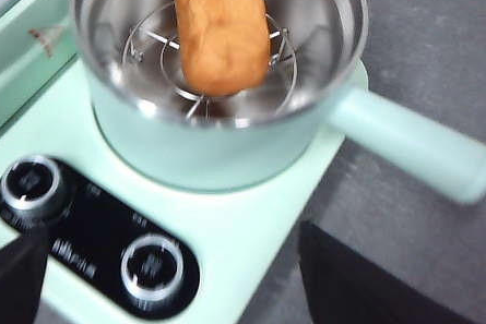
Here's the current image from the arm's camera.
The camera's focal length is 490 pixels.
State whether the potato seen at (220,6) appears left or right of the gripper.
Right

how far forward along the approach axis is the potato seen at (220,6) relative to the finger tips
163 millimeters

